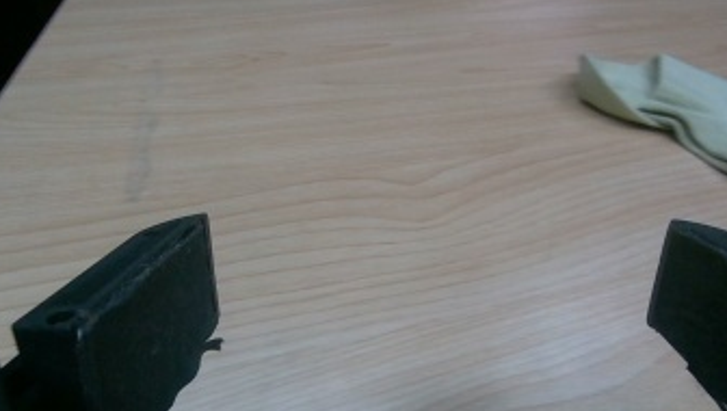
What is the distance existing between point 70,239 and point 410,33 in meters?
0.271

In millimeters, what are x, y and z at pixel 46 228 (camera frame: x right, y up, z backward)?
(-126, -9, -193)

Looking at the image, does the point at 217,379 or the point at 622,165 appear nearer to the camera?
the point at 217,379

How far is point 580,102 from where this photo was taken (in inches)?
10.82

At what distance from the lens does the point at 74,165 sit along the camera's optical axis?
227 mm

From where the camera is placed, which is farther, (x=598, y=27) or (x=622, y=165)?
(x=598, y=27)

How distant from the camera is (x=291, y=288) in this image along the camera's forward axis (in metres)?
0.167

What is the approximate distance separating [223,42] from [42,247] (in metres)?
0.212

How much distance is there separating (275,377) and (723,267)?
4.57 inches

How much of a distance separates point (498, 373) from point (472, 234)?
0.062 meters

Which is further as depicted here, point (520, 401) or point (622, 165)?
point (622, 165)

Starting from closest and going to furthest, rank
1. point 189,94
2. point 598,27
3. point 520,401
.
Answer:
point 520,401, point 189,94, point 598,27

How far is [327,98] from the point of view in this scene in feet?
0.913

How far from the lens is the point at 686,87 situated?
0.854 ft

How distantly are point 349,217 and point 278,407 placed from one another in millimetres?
85

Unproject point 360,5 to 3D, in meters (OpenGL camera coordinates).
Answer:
(-0.002, 0.174, -0.414)

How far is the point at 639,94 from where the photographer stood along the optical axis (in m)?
0.265

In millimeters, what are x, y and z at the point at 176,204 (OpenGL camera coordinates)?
(-79, 0, -204)

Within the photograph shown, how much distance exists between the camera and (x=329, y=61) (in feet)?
1.052

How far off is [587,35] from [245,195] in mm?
302

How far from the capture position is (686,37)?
358 millimetres

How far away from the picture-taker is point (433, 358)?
14.4 cm

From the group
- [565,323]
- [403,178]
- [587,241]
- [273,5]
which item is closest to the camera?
[565,323]
